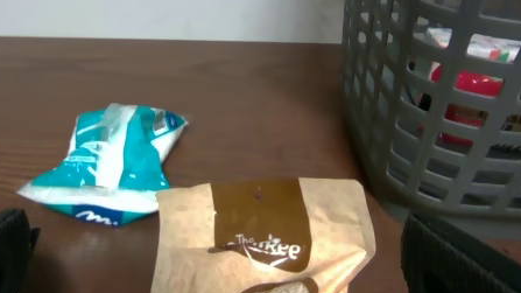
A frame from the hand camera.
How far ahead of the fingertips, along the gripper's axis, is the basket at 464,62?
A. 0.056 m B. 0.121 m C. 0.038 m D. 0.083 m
B
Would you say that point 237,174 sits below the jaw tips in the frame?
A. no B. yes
A
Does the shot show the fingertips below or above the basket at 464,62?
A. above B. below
B
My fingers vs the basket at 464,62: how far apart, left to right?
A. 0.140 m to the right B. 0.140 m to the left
A
